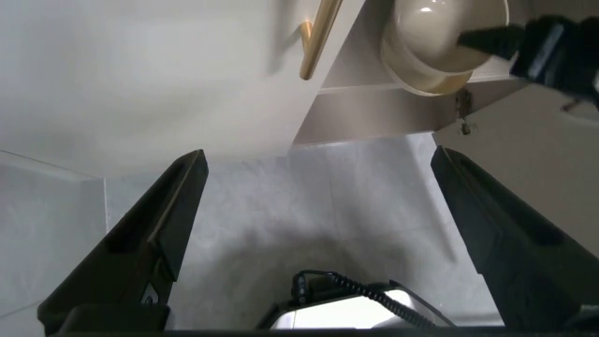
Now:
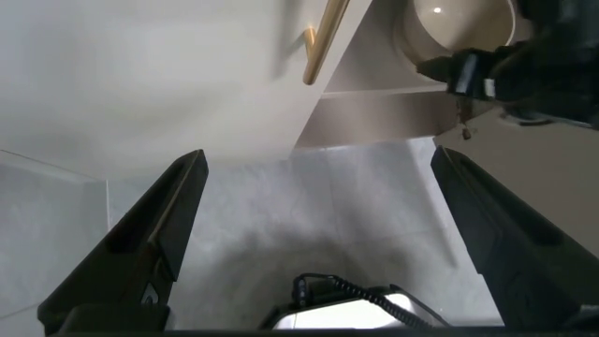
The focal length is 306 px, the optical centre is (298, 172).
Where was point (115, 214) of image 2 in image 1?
[114, 213]
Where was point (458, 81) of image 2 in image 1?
moved
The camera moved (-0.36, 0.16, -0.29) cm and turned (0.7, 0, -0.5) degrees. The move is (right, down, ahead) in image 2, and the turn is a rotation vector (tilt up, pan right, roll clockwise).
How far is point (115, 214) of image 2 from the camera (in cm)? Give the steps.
Match in image 1: (114, 213)
Lens distortion: small
Corrected for the turn = (114, 213) rotated by (-0.7, 0, 0.5) degrees = (113, 215)
Parallax in x = 113 - 115 = -2 px, too small to triangulate
Depth by eye ~ 69.9 cm
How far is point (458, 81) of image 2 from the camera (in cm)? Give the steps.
Match in image 1: it moved, so can't triangulate
Depth by eye ~ 31.8 cm
